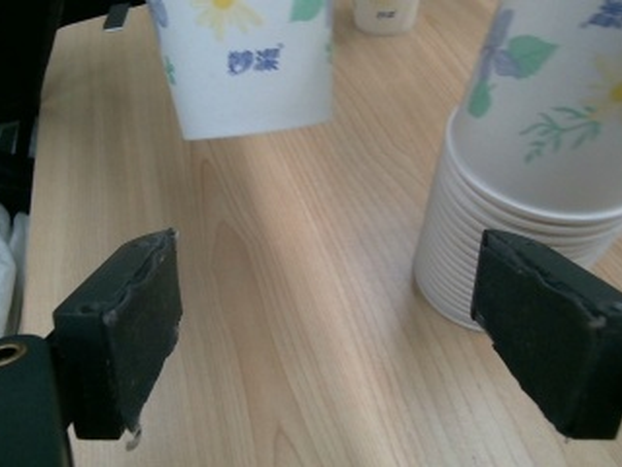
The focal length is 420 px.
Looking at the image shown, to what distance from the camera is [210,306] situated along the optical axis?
0.23 metres

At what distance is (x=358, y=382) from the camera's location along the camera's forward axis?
20.5 cm

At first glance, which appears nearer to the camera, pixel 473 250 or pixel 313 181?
pixel 473 250

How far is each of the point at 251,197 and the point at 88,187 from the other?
0.12 m

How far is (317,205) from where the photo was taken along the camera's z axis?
0.27 m

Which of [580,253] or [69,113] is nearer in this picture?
[580,253]

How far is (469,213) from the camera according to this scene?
0.515 ft

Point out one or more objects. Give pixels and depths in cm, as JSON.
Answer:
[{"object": "held cup", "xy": [245, 59], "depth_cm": 12.2}]

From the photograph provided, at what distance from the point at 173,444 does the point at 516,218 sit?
0.18m

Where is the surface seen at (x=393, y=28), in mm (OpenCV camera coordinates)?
(70, -175, 363)

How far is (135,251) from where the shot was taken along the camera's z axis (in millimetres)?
85

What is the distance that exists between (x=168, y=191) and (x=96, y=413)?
23.6cm

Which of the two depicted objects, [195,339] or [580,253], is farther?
[195,339]

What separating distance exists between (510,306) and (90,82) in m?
0.40

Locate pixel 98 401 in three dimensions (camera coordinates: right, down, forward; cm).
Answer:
(-3.4, 2.7, 6.6)

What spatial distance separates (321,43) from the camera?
0.13 metres

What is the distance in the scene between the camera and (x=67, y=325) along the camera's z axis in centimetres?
6.3

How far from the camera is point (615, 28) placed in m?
0.10
